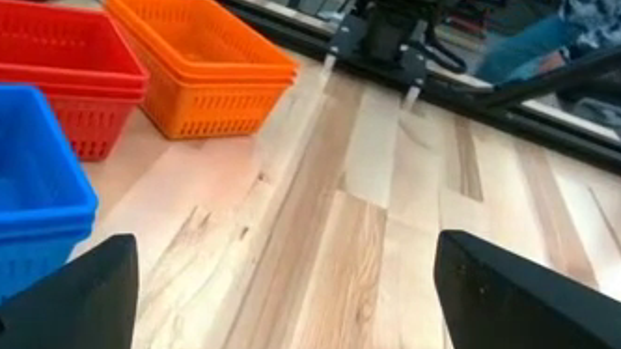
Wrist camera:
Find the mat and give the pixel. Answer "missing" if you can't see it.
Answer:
missing
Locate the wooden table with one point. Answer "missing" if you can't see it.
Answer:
(377,217)
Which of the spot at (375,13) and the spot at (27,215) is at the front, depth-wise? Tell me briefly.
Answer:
Should be the spot at (27,215).
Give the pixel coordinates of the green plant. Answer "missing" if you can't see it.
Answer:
missing
